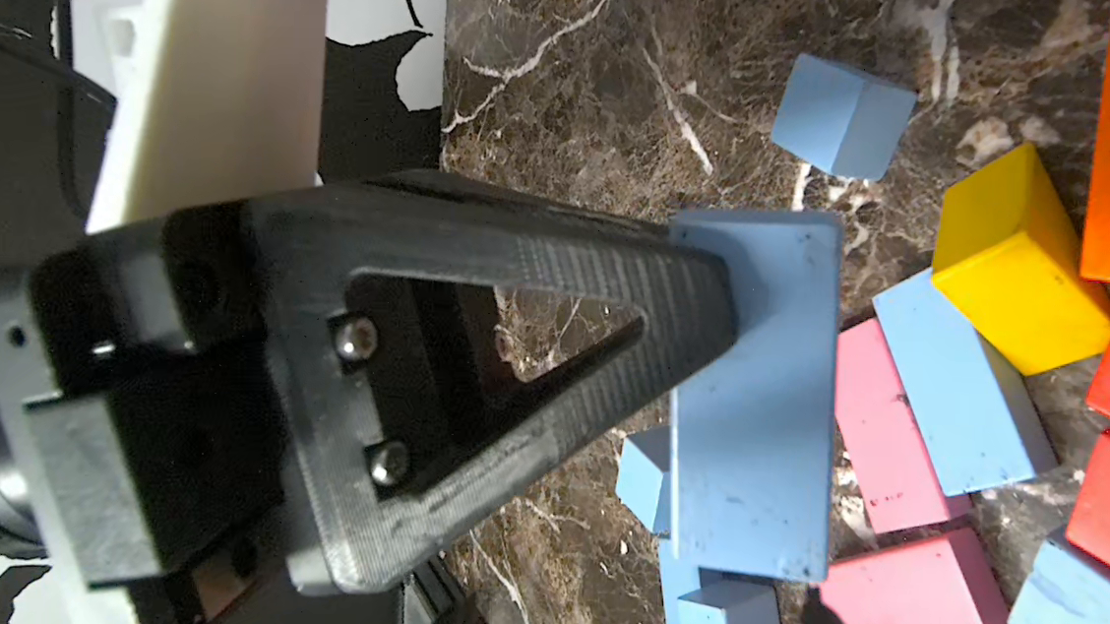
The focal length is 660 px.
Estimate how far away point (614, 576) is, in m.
0.368
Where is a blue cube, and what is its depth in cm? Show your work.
Pixel: (846, 111)
Edges: (782, 98), (899, 142)
Apparent span = sqrt((899 - 782)^2 + (142 - 98)^2) = 125 px
True span ≈ 4.1 cm
Depth = focal length * true span / apparent span = 660 * 4.1 / 125 = 21.6 cm
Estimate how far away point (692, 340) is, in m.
0.102
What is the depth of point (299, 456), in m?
0.101
